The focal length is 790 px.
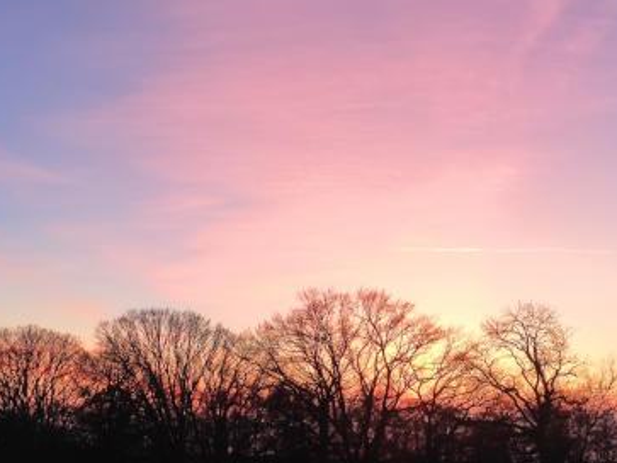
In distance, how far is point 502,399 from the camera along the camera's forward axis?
55800 mm

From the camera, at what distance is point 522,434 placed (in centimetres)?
5154

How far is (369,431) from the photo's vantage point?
210 ft

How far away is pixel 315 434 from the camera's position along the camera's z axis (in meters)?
61.8

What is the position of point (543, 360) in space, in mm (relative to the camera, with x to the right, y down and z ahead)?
(17130, 9456, 55703)

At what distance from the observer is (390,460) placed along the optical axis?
5833 centimetres

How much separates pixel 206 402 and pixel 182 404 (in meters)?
3.73

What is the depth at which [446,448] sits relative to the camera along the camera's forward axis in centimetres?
5465

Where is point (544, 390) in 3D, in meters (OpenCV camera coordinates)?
(16.96, 11.49, 54.58)

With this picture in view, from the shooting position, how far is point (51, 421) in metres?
77.7

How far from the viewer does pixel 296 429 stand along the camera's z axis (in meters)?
61.7

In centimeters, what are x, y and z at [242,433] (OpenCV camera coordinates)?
(-529, 1674, 6525)

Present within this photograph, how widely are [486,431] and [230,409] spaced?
26669 mm

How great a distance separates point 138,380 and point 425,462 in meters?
36.1

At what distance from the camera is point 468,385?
5992 centimetres
